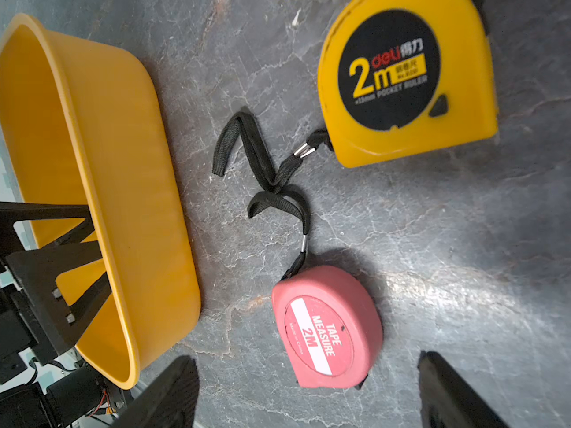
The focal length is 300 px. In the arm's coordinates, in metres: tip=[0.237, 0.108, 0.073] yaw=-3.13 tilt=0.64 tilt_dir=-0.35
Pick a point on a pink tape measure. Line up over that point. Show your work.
Pink tape measure: at (324, 328)
Going straight down, the gripper lands at: (384, 287)
Gap right in the picture ≈ -0.023 m
Gap up in the picture ≈ -0.020 m
Picture right, in the arm's axes = (cos(yaw), sin(yaw)) = (cos(-3.13), sin(-3.13)) = (-1.000, -0.012)
Picture up, in the arm's axes = (-sin(yaw), cos(yaw)) = (0.012, -1.000)
Move = gap right × picture right + gap up × picture up = -0.023 × (-1.000, -0.012) + (-0.020) × (0.012, -1.000) = (0.023, 0.020) m
Target = tip + move = (0.237, 0.108) + (0.023, 0.020) = (0.260, 0.128) m
Distance to move = √(0.023² + 0.020²) = 0.030 m
Lined up before moving (within 0.02 m)? 0.030 ≥ 0.02, so no
